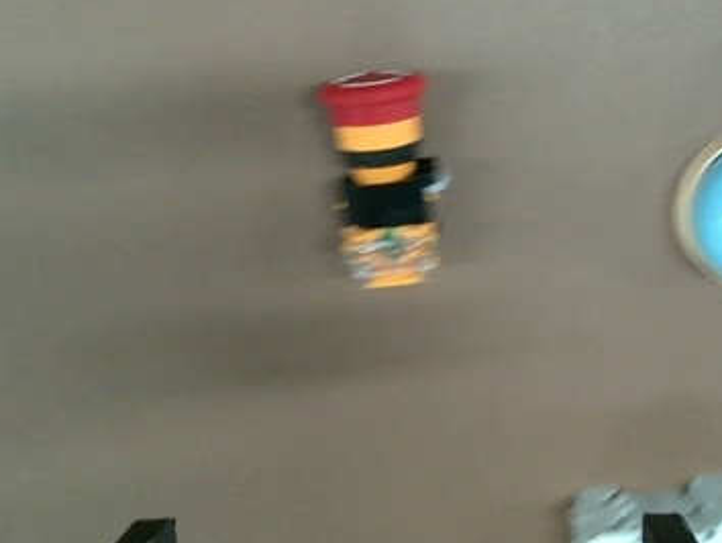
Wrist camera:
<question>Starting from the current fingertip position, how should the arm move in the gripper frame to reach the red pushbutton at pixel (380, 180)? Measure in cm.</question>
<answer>Left 1.7 cm, then up 6.7 cm, then forward 13.3 cm.</answer>
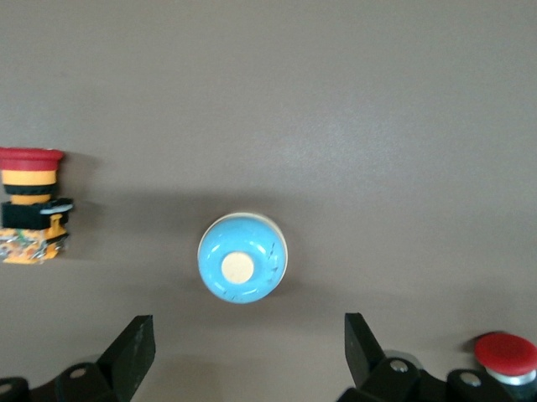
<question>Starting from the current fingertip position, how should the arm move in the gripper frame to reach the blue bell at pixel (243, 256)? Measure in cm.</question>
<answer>Left 0.5 cm, then up 2.2 cm, then forward 3.9 cm.</answer>
